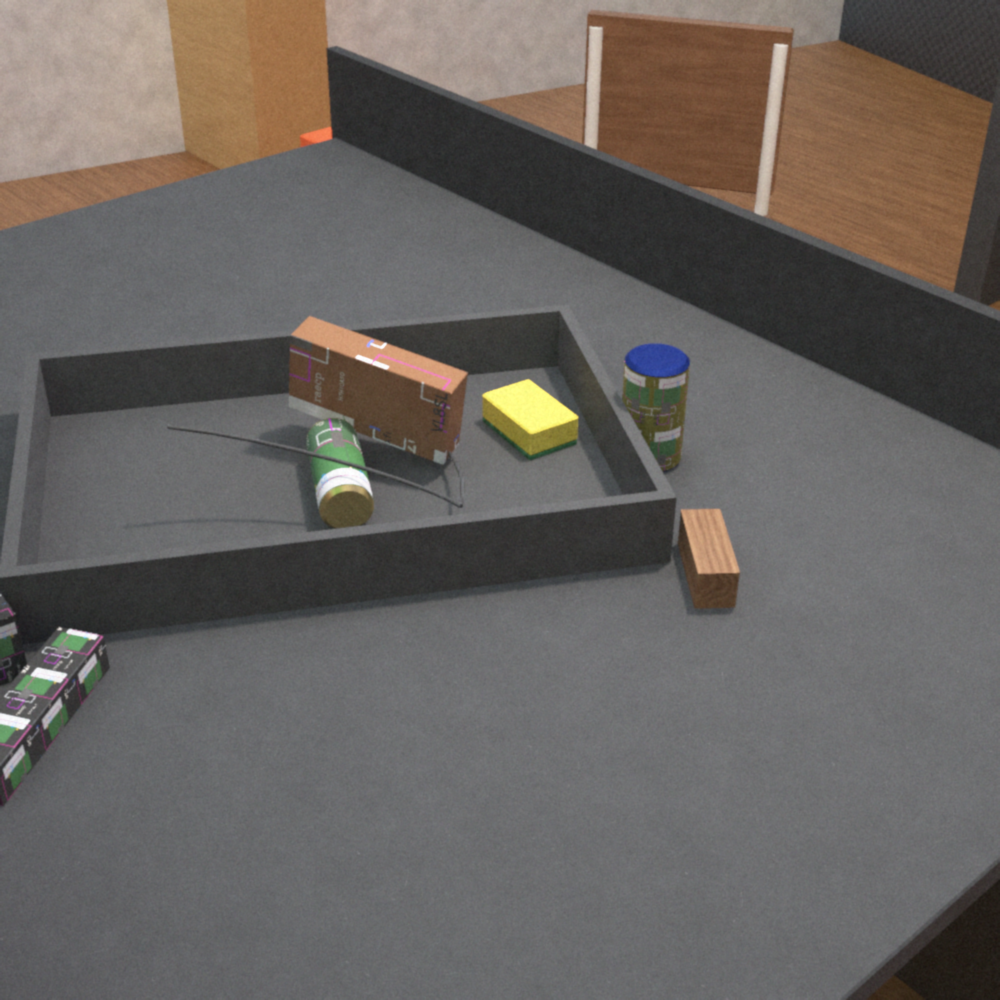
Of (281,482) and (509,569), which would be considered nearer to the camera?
(509,569)

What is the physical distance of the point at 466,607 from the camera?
128.1 cm

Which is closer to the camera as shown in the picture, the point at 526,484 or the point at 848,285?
the point at 526,484

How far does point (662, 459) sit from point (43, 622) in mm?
626

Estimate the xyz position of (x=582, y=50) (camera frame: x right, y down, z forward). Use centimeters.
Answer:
(29.8, -162.2, 508.0)

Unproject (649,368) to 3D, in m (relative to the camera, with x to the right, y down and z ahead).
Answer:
(0.149, -0.131, 1.400)

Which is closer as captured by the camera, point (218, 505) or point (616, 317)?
point (218, 505)

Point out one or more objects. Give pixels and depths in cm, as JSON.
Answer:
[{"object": "box", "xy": [376, 389], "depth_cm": 141.8}, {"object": "can", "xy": [337, 479], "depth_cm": 135.2}]

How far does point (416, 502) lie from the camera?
1413 mm

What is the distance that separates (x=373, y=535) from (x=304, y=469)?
0.240m

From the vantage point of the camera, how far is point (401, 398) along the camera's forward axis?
1412 millimetres

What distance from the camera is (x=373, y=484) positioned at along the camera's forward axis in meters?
1.439

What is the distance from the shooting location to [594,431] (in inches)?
59.53

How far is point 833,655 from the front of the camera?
4.035 feet

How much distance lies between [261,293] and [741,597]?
81.4 centimetres

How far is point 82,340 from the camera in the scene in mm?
1696

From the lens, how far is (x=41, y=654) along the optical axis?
3.829ft

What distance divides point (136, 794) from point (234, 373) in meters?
0.600
